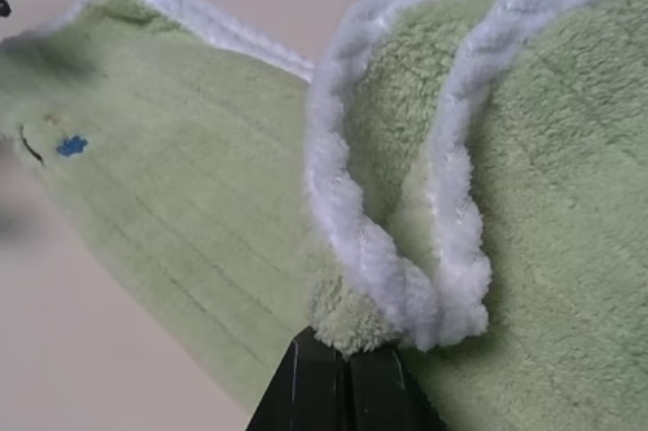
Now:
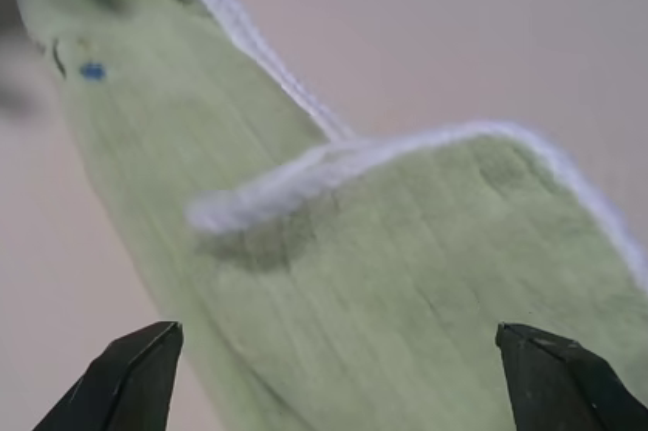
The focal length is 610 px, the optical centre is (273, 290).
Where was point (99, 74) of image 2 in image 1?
[80, 146]
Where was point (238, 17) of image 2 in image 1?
[205, 13]
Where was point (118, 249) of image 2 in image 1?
[165, 344]
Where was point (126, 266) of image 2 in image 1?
[181, 363]
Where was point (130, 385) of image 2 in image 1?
on the gripper
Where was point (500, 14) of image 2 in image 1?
out of view
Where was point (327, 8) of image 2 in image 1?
out of view
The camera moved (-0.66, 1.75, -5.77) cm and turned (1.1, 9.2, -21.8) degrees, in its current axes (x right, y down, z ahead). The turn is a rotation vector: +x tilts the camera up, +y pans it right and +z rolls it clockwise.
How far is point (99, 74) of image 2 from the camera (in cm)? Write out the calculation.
In image 1: (80, 146)
Lens distortion: small
With the camera's turn undone = (80, 146) rotated by (-1.1, -9.2, 21.8) degrees = (40, 67)
Shift in x = 40 - 99 = -59 px
Pixels from centre = 40 - 273 = -233 px
Depth = (focal length × move right - pixels from centre × move ahead) / shift = (610 × (-0.66) - (-233) × (-5.77)) / (-59) = (-402.6 - 1344.41) / (-59) = -1747.01 / (-59) = 29.6 cm
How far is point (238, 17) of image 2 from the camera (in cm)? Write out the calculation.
In image 1: (205, 13)
Lens distortion: small
With the camera's turn undone = (205, 13) rotated by (-1.1, -9.2, 21.8) degrees = (215, -2)
Shift in x = 215 - 238 = -23 px
Pixels from centre = 215 - 273 = -58 px
Depth = (focal length × move right - pixels from centre × move ahead) / shift = (610 × (-0.66) - (-58) × (-5.77)) / (-23) = (-402.6 - 334.66) / (-23) = -737.26 / (-23) = 32.1 cm
